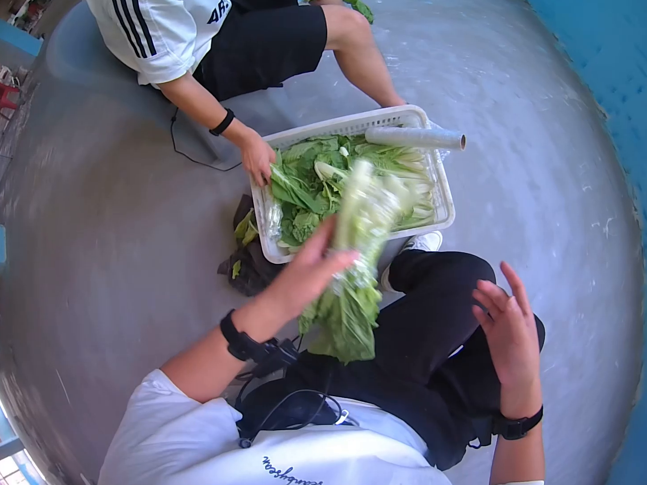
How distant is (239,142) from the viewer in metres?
0.617

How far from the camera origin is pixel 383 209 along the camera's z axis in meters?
0.295

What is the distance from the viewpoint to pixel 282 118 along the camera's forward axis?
2.863ft

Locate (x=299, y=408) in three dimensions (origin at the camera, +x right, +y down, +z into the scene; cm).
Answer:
(-3.7, 24.8, 35.6)

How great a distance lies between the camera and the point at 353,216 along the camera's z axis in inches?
12.02

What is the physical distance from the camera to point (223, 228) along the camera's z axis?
1045 mm

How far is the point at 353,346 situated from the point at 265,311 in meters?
0.124

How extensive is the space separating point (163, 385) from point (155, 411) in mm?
70

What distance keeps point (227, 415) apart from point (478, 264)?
1.645 ft

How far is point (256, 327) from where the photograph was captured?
1.031 feet

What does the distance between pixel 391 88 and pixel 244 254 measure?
0.748 m

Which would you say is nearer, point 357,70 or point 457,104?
point 357,70

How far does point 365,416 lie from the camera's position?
0.360m

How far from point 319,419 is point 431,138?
2.176 feet

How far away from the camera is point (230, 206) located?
1.058m

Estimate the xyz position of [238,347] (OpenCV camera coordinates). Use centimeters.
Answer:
(-10.6, 13.1, 31.4)

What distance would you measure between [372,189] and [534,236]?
1.013 metres

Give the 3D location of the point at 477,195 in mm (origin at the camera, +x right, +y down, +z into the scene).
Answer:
(589, -181, 926)

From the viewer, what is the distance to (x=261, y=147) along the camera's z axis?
25.65 inches
